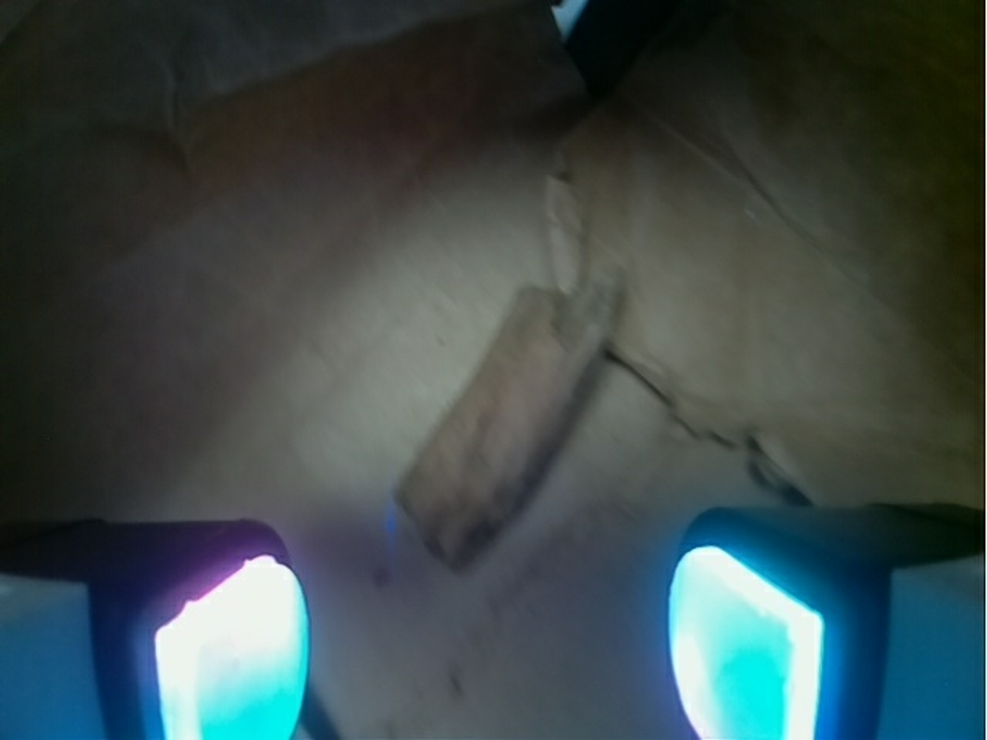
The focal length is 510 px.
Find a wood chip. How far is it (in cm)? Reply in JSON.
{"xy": [515, 421], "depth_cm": 9.5}
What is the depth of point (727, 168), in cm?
11.9
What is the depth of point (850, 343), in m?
0.115
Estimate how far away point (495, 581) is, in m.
0.109
